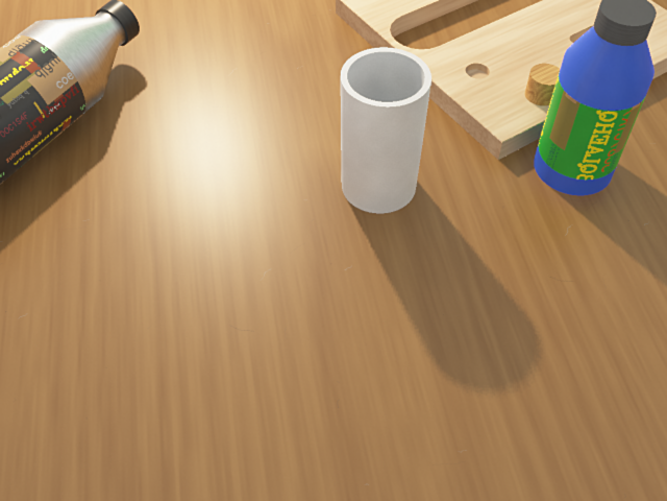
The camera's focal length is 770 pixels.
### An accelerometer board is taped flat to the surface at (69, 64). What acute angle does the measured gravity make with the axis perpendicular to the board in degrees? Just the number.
51

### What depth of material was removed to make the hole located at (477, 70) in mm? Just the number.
6

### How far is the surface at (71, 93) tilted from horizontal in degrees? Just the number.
79

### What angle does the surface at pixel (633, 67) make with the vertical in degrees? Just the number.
28

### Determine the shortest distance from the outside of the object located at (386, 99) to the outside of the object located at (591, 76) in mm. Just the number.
80

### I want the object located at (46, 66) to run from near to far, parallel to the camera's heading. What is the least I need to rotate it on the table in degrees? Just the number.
31

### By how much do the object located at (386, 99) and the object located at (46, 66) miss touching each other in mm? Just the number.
174

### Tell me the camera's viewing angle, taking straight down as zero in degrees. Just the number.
38

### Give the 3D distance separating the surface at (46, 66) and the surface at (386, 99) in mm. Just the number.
217

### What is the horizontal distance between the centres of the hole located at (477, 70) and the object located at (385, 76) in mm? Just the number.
121

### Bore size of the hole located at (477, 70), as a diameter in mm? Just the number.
17

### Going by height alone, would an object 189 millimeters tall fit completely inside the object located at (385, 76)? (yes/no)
no

